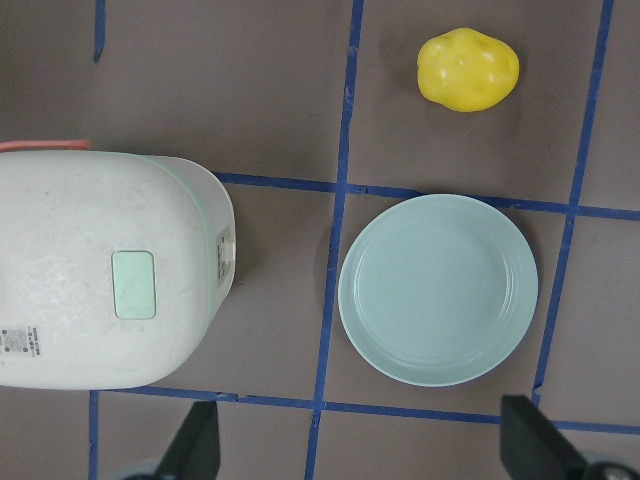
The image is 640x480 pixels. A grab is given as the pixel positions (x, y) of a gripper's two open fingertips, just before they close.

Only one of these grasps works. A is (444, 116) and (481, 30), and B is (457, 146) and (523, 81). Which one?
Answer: A

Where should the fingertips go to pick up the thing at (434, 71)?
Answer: [[444, 120], [480, 26]]

